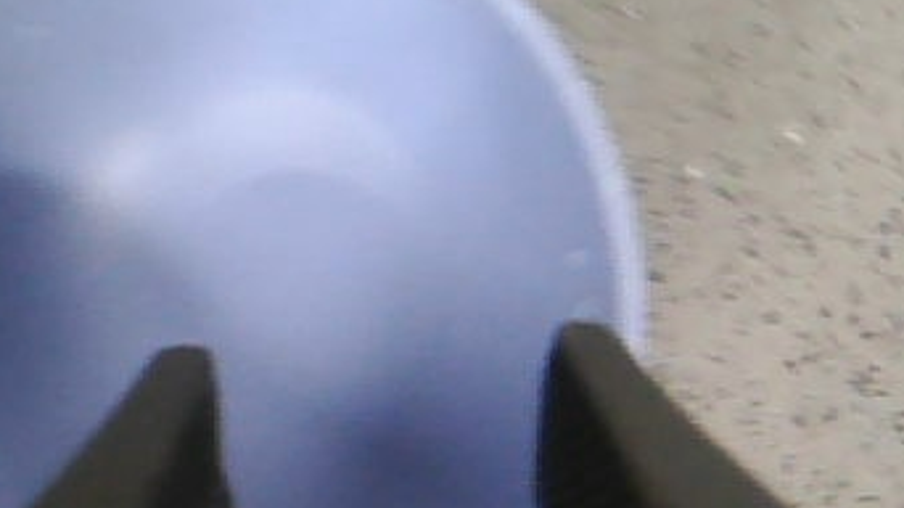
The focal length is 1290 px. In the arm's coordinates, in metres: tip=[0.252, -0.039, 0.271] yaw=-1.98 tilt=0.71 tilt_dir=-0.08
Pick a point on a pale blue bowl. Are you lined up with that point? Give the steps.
Pale blue bowl: at (188, 268)
Going straight down, the gripper lands at: (596, 451)
Offset right in the picture ≈ -0.081 m
Offset up in the picture ≈ 0.040 m
Picture right, in the arm's axes = (cos(yaw), sin(yaw)) = (cos(-1.98), sin(-1.98)) = (-0.398, -0.917)
Picture up, in the arm's axes = (-sin(yaw), cos(yaw)) = (0.917, -0.398)
Move = offset right × picture right + offset up × picture up = -0.081 × (-0.398, -0.917) + 0.040 × (0.917, -0.398) = (0.069, 0.058) m
New position = tip + move = (0.252, -0.039) + (0.069, 0.058) = (0.321, 0.019) m
Distance to move = √(0.069² + 0.058²) = 0.090 m
Lined up (within 0.02 m)? 0.090 ≥ 0.02, so no
